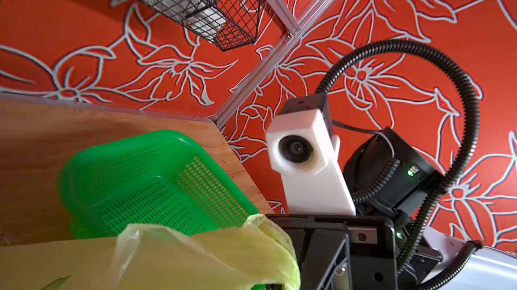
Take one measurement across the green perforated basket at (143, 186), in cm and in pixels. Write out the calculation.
Real size ≈ 26.6 cm
Edges: (64, 205), (225, 172)
Apparent size = √((225 - 64)² + (205 - 172)²) = 164 px
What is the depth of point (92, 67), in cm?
42.3
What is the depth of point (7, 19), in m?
0.306
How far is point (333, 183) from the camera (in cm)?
14.4
